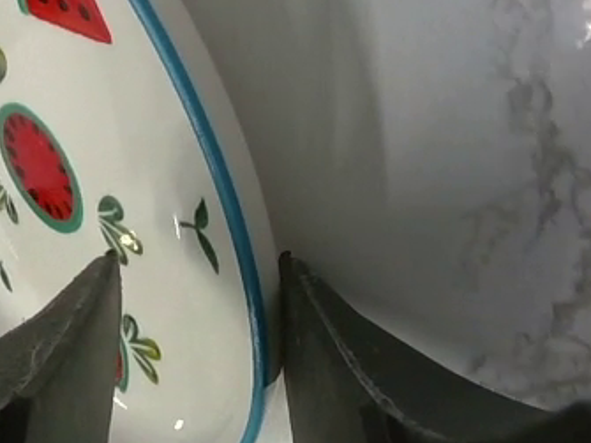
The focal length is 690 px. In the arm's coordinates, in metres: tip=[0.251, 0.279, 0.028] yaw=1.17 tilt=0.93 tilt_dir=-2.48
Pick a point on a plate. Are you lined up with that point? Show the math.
Plate: pixel (124, 106)
Going straight down, the gripper lands at: (218, 264)
Offset right in the picture ≈ -0.026 m
Offset up in the picture ≈ 0.031 m
Picture right, in the arm's axes = (cos(yaw), sin(yaw)) = (cos(1.17), sin(1.17)) = (0.390, 0.921)
Picture up, in the arm's axes = (-sin(yaw), cos(yaw)) = (-0.921, 0.390)
Move = offset right × picture right + offset up × picture up = -0.026 × (0.390, 0.921) + 0.031 × (-0.921, 0.390) = (-0.039, -0.012) m
New position = tip + move = (0.251, 0.279) + (-0.039, -0.012) = (0.212, 0.267) m
Distance to move = √((-0.039)² + (-0.012)²) = 0.041 m
Lined up (within 0.02 m)? 0.041 ≥ 0.02, so no
